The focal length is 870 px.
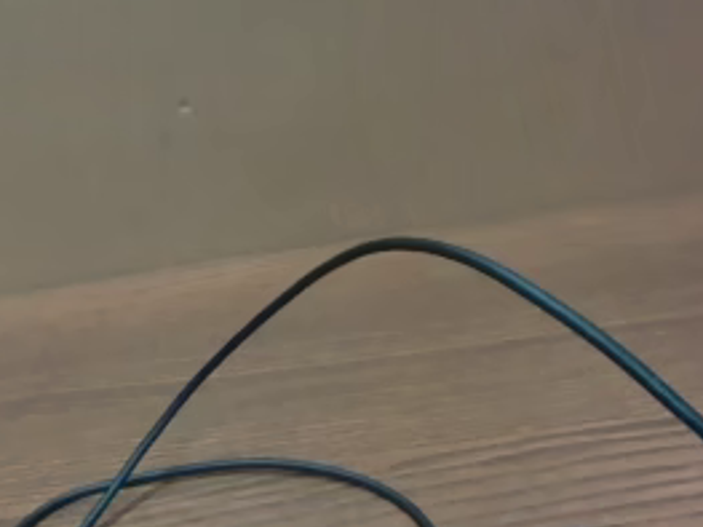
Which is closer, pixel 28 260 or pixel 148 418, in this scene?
pixel 148 418

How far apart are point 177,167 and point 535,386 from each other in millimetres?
284

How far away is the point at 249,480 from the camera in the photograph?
40.1cm

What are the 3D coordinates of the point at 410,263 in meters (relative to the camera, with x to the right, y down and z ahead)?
(0.036, 0.000, 0.604)

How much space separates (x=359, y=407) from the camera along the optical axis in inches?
17.73

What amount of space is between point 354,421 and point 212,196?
0.779ft

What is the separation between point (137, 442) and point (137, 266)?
218 millimetres

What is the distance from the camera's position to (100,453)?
0.423 metres

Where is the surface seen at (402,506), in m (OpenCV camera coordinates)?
(0.020, 0.104, 0.381)

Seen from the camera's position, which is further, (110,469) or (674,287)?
(674,287)

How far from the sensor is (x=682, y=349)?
489 millimetres

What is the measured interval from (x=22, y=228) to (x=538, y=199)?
0.370 metres

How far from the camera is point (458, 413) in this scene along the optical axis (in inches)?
17.51

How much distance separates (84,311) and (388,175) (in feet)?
0.769

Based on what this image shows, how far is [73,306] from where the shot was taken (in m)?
0.579

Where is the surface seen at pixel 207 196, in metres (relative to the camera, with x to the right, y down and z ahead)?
(-0.103, -0.048, 0.615)

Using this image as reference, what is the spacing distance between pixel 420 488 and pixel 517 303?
178 mm

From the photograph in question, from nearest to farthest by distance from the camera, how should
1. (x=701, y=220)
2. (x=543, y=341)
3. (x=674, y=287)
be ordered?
(x=543, y=341) < (x=674, y=287) < (x=701, y=220)

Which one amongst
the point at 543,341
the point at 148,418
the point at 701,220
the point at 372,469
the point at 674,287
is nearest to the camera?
the point at 372,469

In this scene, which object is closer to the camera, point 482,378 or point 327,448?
point 327,448

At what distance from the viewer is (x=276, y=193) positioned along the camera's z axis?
625mm

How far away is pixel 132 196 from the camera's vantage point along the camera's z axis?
603mm

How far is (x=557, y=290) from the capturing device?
55.4cm
